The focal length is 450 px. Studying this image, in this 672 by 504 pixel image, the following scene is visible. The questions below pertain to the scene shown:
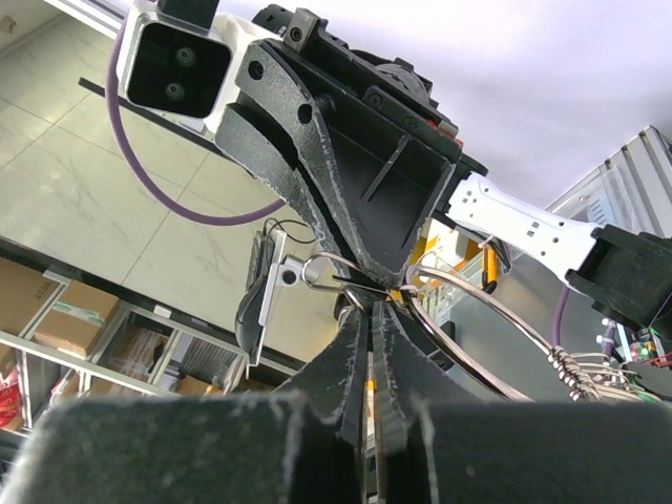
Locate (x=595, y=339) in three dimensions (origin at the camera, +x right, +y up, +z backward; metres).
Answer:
(0.319, -0.108, -0.527)

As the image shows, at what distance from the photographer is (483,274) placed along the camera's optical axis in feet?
2.570

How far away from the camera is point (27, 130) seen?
258.6 centimetres

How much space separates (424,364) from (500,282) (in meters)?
0.732

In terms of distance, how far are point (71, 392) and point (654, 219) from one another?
2.722 meters

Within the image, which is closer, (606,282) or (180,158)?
(606,282)

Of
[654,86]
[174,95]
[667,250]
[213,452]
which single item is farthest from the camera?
[654,86]

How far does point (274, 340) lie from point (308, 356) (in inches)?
8.42

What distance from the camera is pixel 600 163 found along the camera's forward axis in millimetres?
665

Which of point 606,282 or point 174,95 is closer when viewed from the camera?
point 174,95

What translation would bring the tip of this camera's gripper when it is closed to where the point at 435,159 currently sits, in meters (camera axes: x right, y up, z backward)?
(0.030, 0.058, -0.039)

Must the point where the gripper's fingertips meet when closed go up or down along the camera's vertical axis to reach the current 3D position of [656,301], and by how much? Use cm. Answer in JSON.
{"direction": "down", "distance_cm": 2.4}

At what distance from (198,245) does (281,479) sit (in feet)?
8.934

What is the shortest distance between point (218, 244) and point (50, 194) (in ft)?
2.842

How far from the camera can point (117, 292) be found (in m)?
2.408

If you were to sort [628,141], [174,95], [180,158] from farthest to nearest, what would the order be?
[180,158]
[628,141]
[174,95]

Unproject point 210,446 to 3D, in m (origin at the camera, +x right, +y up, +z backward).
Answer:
(-0.009, -0.013, -0.032)

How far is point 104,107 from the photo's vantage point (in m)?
2.837

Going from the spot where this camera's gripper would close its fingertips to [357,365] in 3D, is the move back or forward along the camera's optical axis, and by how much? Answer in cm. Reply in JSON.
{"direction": "back", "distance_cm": 5.7}

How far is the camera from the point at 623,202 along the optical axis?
0.588 metres

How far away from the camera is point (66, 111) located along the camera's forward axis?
272.9 cm

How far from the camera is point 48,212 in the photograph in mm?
2415

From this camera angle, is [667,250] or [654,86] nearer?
[667,250]

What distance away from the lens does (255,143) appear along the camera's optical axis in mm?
195

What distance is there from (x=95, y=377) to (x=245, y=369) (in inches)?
28.87

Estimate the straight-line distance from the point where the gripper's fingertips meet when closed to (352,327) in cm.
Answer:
3.3

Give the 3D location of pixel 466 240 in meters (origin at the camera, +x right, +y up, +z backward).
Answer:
(0.378, 0.032, -1.278)
